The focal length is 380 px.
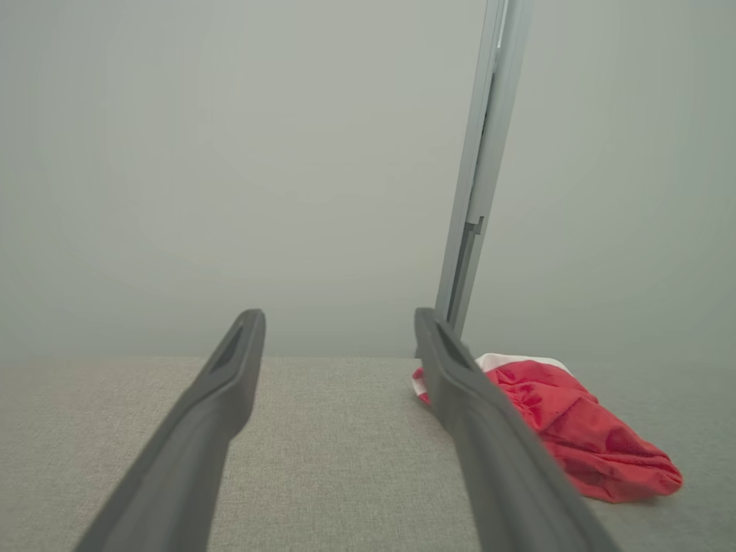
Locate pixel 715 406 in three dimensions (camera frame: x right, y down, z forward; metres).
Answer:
(0.385, 0.145, 0.416)

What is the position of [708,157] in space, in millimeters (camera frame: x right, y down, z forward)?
(663, -231, 754)

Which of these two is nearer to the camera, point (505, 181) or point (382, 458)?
point (382, 458)

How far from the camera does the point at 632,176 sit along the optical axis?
0.750m

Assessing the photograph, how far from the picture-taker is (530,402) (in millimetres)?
304

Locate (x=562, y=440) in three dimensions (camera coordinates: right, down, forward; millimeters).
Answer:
(147, 125, 284)

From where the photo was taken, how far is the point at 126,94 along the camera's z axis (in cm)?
58.2

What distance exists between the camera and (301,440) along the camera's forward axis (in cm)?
30.1

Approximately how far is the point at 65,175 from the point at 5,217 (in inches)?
5.18

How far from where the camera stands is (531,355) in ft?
2.703

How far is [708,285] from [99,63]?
1.242 meters

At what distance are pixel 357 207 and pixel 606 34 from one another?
20.74 inches

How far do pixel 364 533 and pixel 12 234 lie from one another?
2.469ft

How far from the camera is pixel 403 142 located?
0.678 metres

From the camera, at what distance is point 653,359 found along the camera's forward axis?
87.0 cm

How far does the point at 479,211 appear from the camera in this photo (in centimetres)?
73.9

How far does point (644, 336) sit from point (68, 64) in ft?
3.973

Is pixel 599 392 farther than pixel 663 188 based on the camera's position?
No

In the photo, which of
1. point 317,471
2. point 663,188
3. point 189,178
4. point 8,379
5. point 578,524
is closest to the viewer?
point 578,524

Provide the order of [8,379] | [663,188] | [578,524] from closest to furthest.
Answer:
1. [578,524]
2. [8,379]
3. [663,188]

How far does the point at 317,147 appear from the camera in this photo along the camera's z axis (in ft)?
2.146

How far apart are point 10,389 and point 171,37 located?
543 millimetres
